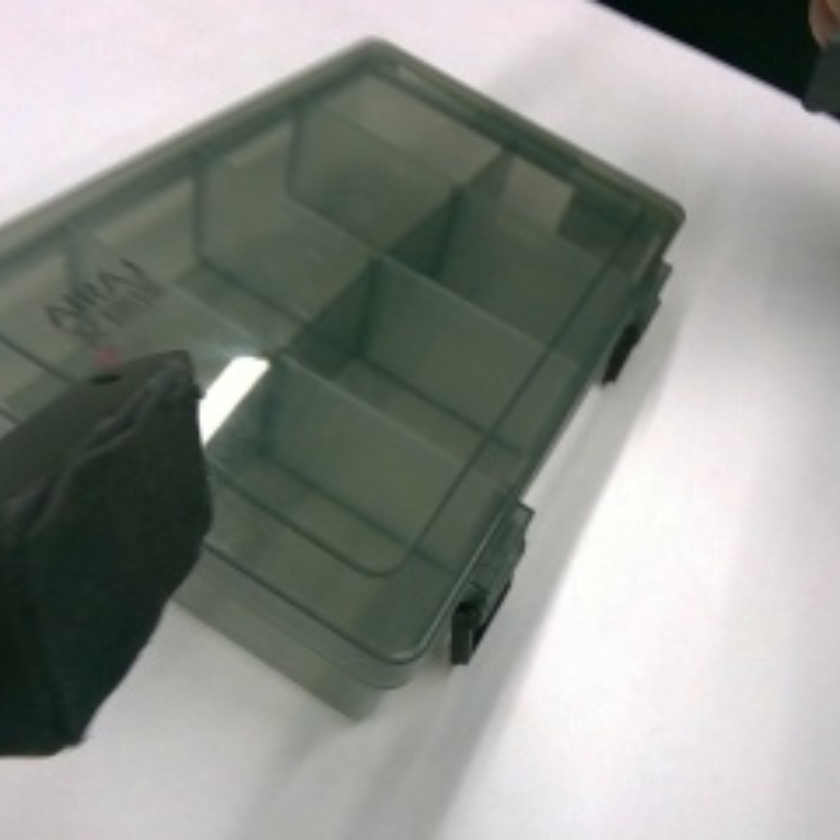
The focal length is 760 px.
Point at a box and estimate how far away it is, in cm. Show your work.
Location: (320, 316)
Opposite edges: (47, 203), (538, 472)
Apparent size = √((538 − 47)² + (472 − 203)²) = 560 px
Physical size ≈ 13.6 cm
Depth = focal length × physical size / apparent size = 760 × 13.6 / 560 = 18.5 cm
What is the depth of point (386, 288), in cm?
21.6
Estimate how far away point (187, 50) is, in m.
0.33
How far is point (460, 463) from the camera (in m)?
0.17
